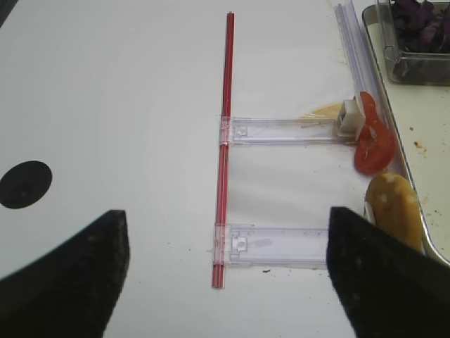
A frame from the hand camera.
Query: How far apart are the jaw tips and the red tomato slice?
[A] 27.4 centimeters [B] 12.7 centimeters
Result: A
